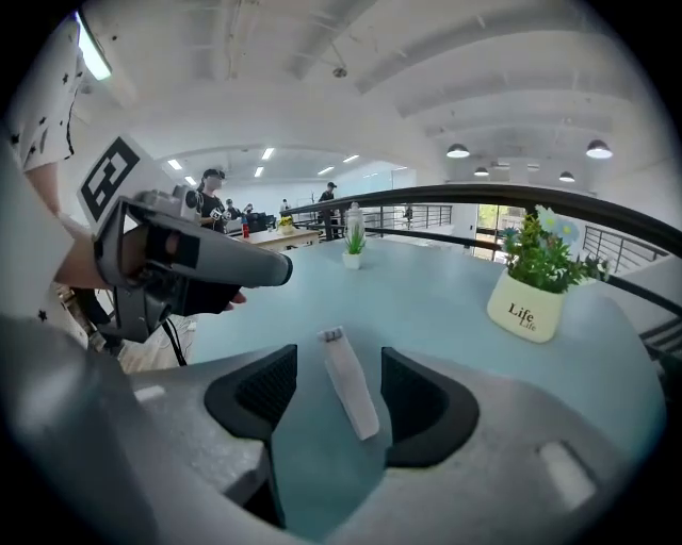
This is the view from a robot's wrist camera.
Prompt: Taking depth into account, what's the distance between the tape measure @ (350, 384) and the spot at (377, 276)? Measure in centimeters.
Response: 31.4

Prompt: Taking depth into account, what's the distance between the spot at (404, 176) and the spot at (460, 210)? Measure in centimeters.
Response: 265.0

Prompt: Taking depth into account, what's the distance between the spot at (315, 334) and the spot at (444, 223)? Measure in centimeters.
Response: 703.2

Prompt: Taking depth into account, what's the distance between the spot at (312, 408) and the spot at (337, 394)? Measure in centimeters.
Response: 2.8

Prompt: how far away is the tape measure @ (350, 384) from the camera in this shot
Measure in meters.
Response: 0.117

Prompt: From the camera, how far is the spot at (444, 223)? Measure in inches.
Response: 217.5

